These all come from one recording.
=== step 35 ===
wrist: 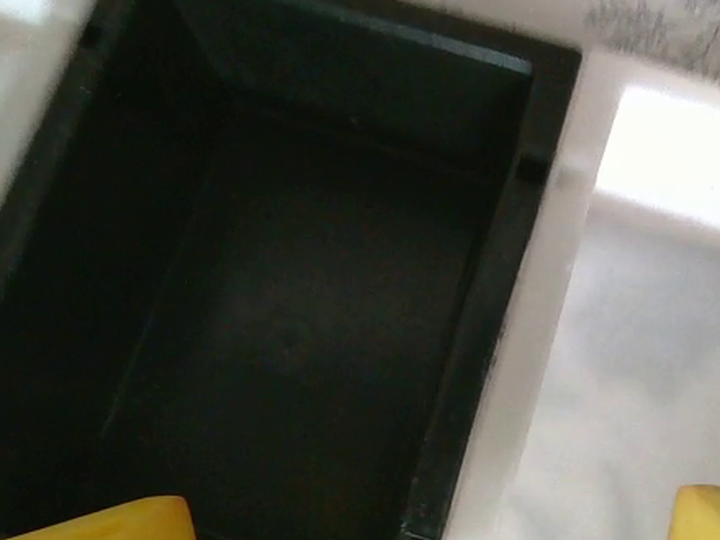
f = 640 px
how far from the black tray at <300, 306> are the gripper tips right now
about 136 millimetres
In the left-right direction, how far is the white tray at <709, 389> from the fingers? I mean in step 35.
96 millimetres right
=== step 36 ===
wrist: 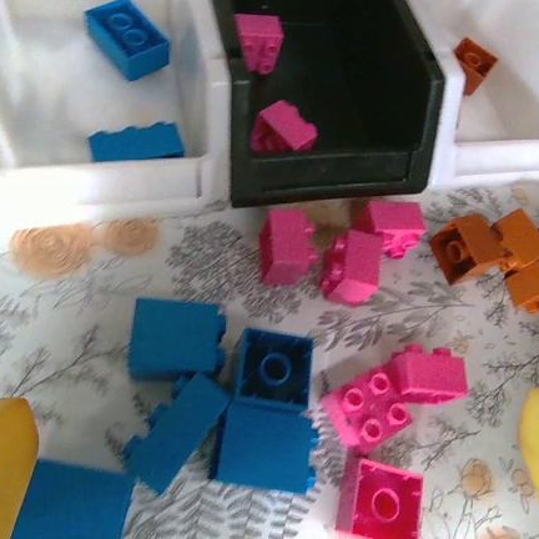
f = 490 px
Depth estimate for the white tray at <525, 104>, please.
about 350 millimetres
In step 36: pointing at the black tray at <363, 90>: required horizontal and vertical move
62 millimetres right, then 20 millimetres up
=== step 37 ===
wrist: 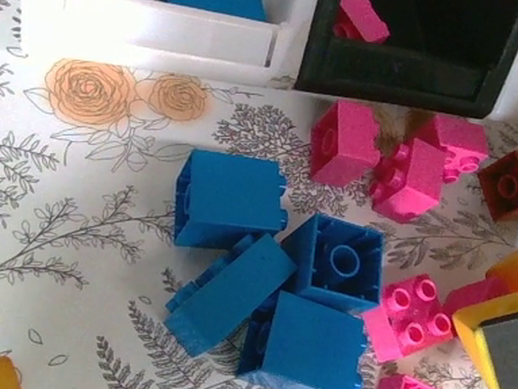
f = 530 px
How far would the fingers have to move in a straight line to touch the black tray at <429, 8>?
about 303 millimetres
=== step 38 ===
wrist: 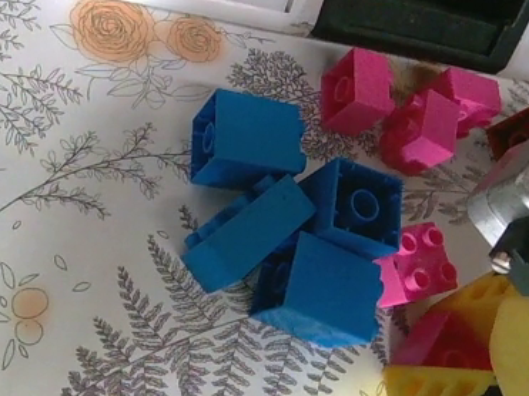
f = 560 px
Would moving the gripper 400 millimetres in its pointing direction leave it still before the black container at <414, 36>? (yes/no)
no
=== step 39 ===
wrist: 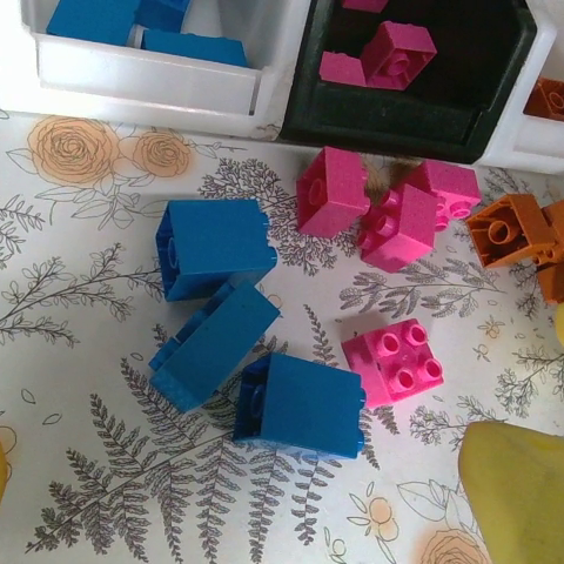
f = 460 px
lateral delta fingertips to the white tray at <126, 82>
42 millimetres left
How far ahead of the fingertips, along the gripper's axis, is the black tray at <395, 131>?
about 170 millimetres
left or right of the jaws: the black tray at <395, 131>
right
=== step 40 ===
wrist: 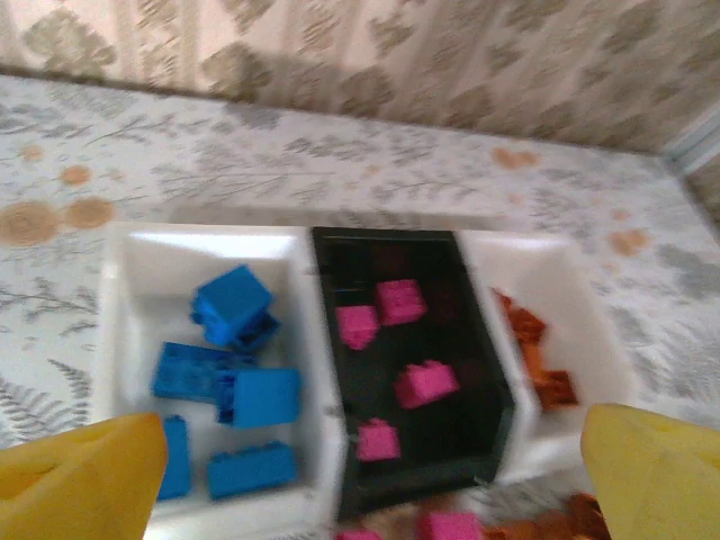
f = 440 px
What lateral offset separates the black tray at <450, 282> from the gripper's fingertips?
63 millimetres right
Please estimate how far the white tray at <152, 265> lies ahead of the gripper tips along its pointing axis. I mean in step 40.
about 190 millimetres
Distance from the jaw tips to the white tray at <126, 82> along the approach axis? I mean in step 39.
about 133 millimetres
